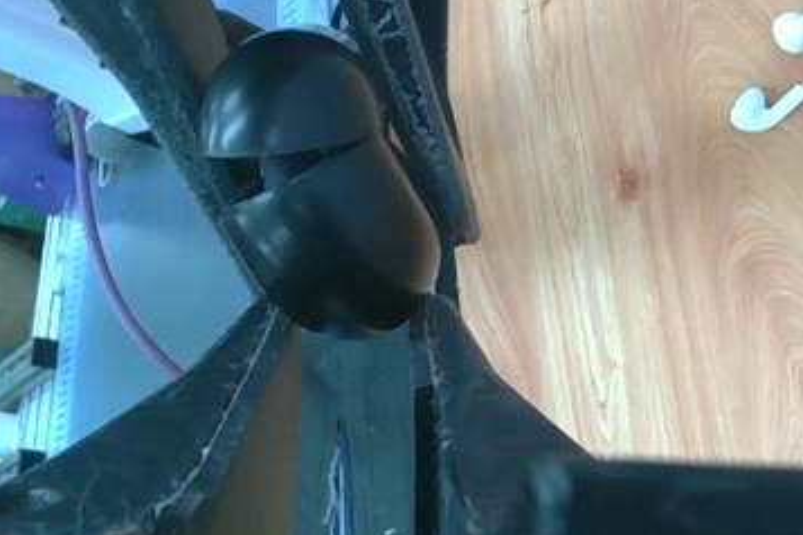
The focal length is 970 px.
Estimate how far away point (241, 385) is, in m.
0.108
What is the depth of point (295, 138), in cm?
12.1
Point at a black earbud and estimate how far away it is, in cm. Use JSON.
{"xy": [334, 232], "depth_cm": 12.1}
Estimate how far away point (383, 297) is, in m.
0.126
